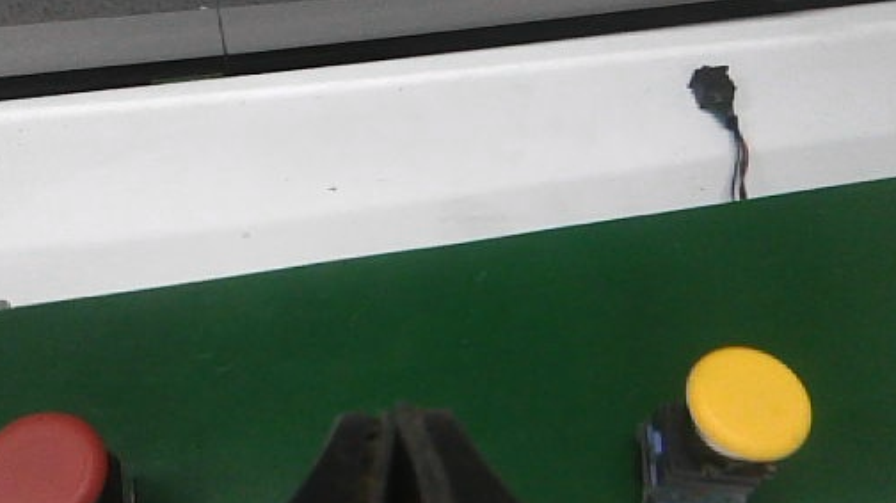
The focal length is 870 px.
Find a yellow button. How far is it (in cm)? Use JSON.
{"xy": [749, 406], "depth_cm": 27.4}
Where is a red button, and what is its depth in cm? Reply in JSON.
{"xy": [41, 470], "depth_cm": 26.2}
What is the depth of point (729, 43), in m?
0.549
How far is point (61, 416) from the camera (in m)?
0.271
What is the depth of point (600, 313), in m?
0.371
